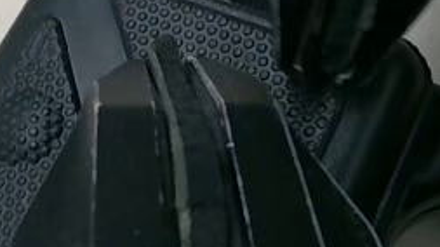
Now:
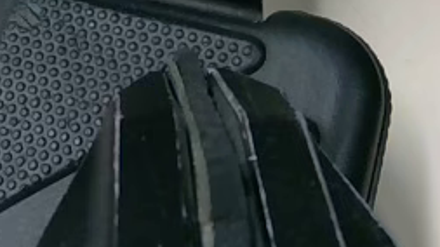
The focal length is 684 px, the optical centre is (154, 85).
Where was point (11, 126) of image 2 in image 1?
moved
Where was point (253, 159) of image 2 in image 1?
on the gripper
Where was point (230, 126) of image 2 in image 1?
on the gripper
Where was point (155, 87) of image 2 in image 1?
on the gripper
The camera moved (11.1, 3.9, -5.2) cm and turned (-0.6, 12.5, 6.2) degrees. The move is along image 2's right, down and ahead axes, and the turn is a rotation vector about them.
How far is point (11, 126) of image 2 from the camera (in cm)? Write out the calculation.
In image 1: it moved, so can't triangulate
Estimated depth ≈ 10.2 cm
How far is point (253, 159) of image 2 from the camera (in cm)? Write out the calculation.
In image 1: it moves with the camera, so can't triangulate
Estimated depth ≈ 6.8 cm
